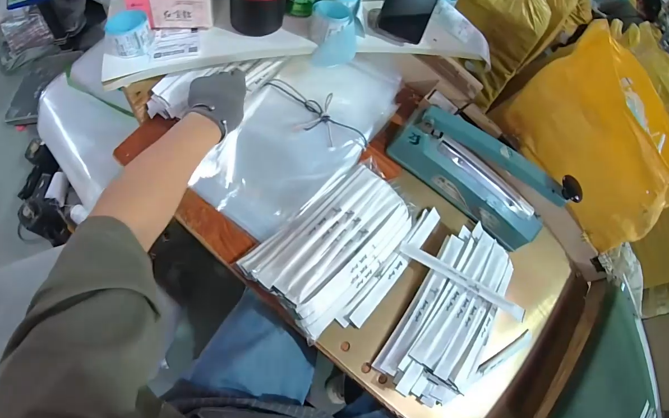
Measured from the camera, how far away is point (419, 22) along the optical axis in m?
0.498

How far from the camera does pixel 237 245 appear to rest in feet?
1.570

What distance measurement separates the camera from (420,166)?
563 mm

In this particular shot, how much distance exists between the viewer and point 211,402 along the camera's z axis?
1.273 feet

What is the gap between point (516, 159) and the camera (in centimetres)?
47.4

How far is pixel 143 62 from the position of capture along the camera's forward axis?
40.4cm

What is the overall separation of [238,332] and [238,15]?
1.582ft

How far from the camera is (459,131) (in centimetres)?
50.5

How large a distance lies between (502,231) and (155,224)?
0.546 metres

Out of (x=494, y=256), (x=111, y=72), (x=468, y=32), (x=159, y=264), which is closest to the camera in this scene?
(x=111, y=72)

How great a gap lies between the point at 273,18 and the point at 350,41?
123mm

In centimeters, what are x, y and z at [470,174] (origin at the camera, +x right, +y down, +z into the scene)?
(22.5, -6.1, 53.4)

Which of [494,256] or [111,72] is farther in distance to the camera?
[494,256]

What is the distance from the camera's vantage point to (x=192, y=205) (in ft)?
1.570

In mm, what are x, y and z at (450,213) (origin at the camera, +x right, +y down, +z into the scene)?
(207, 5, 585)

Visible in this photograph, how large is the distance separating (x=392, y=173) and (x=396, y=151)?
0.038 m

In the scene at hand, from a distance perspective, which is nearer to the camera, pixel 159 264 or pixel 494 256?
pixel 494 256

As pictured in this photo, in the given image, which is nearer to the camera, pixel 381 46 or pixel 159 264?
pixel 381 46

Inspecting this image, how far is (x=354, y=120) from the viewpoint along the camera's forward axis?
21.77 inches

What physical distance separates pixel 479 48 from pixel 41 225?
3.273ft

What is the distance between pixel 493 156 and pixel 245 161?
0.385 m

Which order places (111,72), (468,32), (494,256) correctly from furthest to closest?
(468,32) > (494,256) > (111,72)

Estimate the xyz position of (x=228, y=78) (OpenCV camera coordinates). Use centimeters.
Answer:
(-14.2, -19.0, 44.9)
